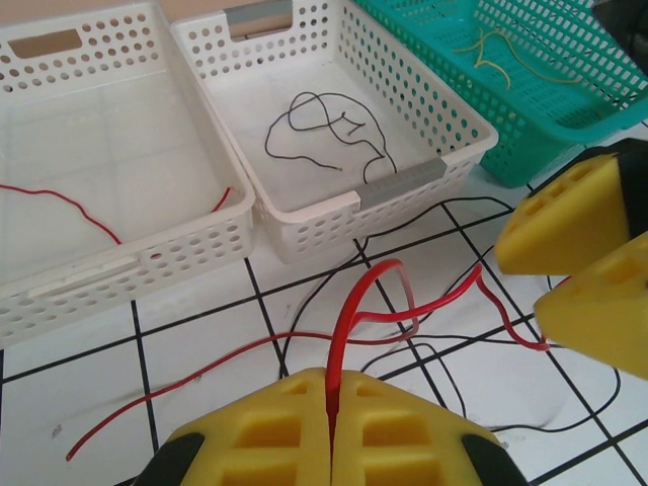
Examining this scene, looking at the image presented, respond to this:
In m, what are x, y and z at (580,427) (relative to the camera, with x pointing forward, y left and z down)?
(0.286, -0.186, 0.132)

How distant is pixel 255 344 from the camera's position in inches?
12.21

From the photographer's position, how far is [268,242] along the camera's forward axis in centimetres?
36.8

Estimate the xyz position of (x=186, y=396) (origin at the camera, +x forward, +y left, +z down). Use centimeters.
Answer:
(29.2, 9.9, 11.1)

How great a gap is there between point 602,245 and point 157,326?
0.992ft

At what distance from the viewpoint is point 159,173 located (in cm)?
40.9

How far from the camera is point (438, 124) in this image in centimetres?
38.7

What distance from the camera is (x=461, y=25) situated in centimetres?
58.3

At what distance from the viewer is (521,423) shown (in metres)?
0.287

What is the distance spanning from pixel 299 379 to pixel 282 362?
0.232 meters

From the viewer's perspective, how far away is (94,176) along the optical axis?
404 millimetres

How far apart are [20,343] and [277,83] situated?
1.242ft

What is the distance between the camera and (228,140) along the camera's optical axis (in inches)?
12.78

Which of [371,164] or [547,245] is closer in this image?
[547,245]

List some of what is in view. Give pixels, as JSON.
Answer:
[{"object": "red cable", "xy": [353, 302]}, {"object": "black wire", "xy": [328, 124]}]

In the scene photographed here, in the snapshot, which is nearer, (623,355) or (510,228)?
(623,355)

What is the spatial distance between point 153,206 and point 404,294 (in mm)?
250

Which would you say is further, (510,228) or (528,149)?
(528,149)
